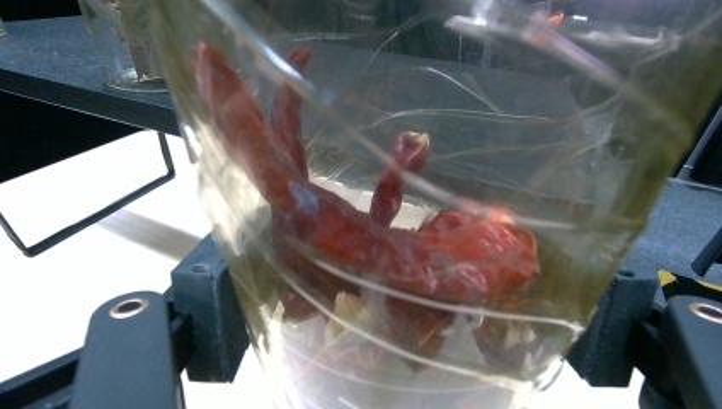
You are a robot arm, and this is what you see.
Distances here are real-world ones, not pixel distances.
distance between point 68,295 and point 84,261	5 centimetres
distance point 24,331 to point 710,155	276 centimetres
depth to point 68,295	36 centimetres
spatial distance point 171,201 to point 210,287	48 centimetres
point 210,287 camera distance	7 centimetres
farther-by point 84,261 vs point 24,331	7 centimetres
proximity winner point 171,201 vs point 681,179	point 171,201
point 710,155 depth value	198 centimetres
